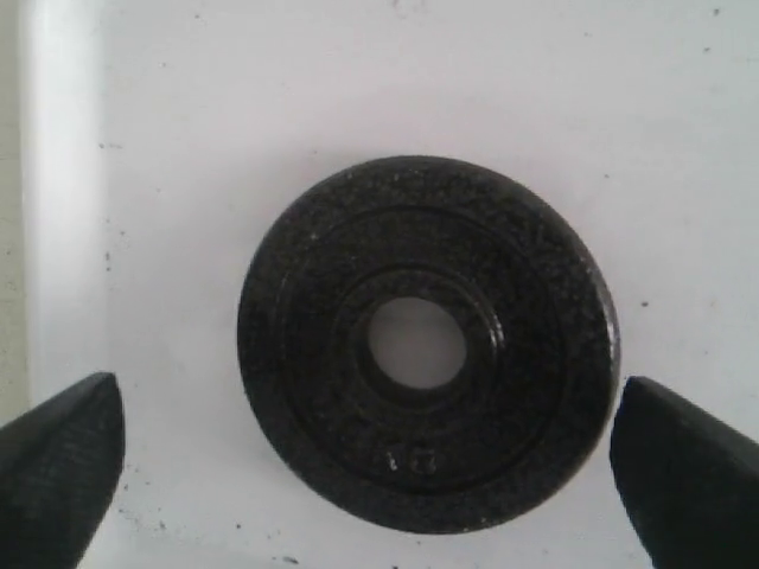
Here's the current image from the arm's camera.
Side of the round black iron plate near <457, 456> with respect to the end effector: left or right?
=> right
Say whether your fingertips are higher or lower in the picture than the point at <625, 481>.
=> higher
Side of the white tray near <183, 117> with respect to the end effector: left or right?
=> left
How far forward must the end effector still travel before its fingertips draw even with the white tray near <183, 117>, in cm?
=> 5.9 centimeters
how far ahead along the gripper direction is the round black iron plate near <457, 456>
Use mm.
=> 9 millimeters
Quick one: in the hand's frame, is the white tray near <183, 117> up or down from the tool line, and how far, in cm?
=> 5.2 centimeters up
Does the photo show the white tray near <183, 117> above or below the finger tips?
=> above
